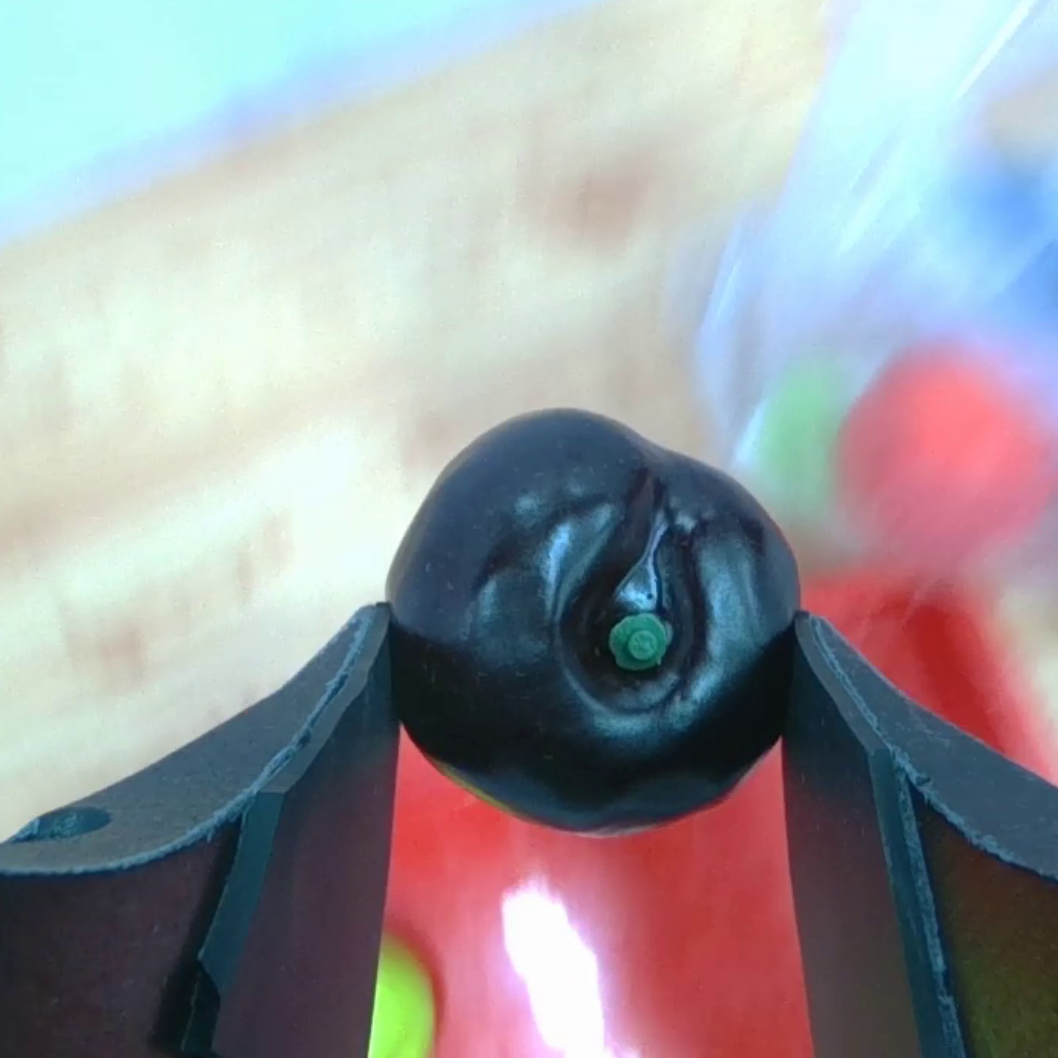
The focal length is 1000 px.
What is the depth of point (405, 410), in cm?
52.5
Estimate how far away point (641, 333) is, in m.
0.535
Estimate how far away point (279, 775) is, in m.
0.087
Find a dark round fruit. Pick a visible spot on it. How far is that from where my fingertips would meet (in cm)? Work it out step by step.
Where the fingertips would meet: pixel (600, 642), depth ≈ 14.9 cm
Dark round fruit: pixel (594, 618), depth ≈ 14.1 cm
Forward = object depth − fingertip depth = 14.1 − 14.9 = -0.8 cm
Right of the fingertips ≈ -0.1 cm
Down from the fingertips ≈ -0.4 cm
Distance = √(forward² + right² + down²) = √((-0.8)² + (-0.1)² + (-0.4)²) = 0.9 cm
